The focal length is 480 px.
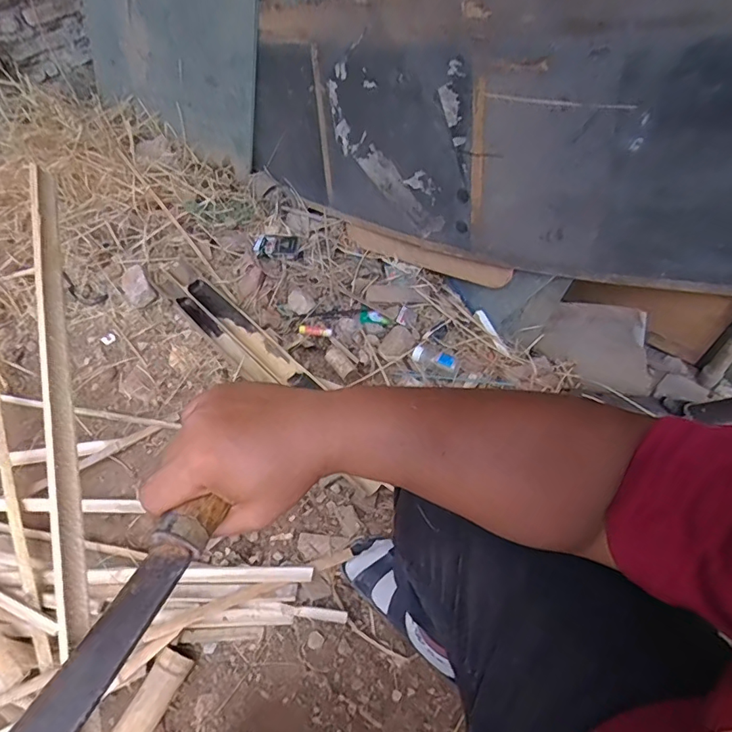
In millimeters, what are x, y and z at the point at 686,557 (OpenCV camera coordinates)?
(185, 110, 277)

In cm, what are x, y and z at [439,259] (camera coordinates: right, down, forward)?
(15.9, -23.0, 104.3)

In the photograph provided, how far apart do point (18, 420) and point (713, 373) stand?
140.6 cm

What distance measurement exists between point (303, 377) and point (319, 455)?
685 mm

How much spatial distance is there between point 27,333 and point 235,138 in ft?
2.44

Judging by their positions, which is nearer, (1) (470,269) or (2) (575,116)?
(2) (575,116)

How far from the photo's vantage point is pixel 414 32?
79.8 centimetres

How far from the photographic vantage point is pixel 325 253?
3.872ft

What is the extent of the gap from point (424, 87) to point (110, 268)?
887mm

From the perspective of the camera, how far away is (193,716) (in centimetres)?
70.0

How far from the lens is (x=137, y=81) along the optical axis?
1487 mm

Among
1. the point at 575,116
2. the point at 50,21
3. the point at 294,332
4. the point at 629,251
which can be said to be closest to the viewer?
the point at 575,116

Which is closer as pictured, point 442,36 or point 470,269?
point 442,36

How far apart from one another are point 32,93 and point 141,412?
111.2cm

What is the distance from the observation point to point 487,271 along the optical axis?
980mm

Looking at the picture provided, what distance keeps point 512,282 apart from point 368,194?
0.38 metres

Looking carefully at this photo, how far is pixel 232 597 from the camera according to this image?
0.74 m

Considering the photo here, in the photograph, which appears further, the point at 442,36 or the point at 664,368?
the point at 664,368

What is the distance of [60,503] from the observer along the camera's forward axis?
268 millimetres

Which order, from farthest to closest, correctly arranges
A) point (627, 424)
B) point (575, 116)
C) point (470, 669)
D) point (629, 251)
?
point (629, 251), point (575, 116), point (470, 669), point (627, 424)

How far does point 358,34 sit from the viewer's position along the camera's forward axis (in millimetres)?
897

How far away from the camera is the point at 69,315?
1187mm

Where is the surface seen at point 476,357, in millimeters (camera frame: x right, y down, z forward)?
(227, -18, 994)
